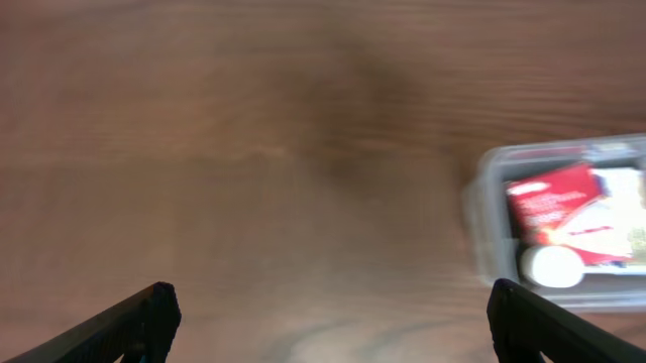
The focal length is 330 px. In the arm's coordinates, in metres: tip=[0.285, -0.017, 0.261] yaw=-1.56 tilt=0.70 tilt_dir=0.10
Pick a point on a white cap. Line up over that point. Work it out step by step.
White cap: pixel (552, 266)
Going straight down, the gripper lands at: (342, 273)
Offset right in the image: about 0.205 m
Offset up in the image: about 0.008 m
Image right, in the arm's axes = (cos(yaw), sin(yaw)) = (cos(-1.56), sin(-1.56)) = (0.011, -1.000)
Image up, in the arm's axes = (-sin(yaw), cos(yaw)) = (1.000, 0.011)
Move = offset right * image right + offset up * image up = 0.205 * (0.011, -1.000) + 0.008 * (1.000, 0.011) = (0.010, -0.205) m
Target = tip + move = (0.285, -0.017) + (0.010, -0.205) = (0.295, -0.222) m
Length of the move = sqrt(0.010^2 + (-0.205)^2) = 0.205 m
Lined up before moving (within 0.02 m)? 0.205 >= 0.02, so no
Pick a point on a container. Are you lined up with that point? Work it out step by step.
Container: pixel (607, 292)
Going straight down, the gripper lands at: (342, 273)
Offset right in the image: about 0.269 m
Offset up in the image: about -0.018 m
Image right, in the arm's axes = (cos(yaw), sin(yaw)) = (cos(-1.56), sin(-1.56)) = (0.011, -1.000)
Image up, in the arm's axes = (-sin(yaw), cos(yaw)) = (1.000, 0.011)
Move = offset right * image right + offset up * image up = 0.269 * (0.011, -1.000) + (-0.018) * (1.000, 0.011) = (-0.015, -0.269) m
Target = tip + move = (0.285, -0.017) + (-0.015, -0.269) = (0.270, -0.286) m
Length of the move = sqrt((-0.015)^2 + (-0.269)^2) = 0.269 m
Lined up (within 0.02 m)? 0.269 >= 0.02, so no
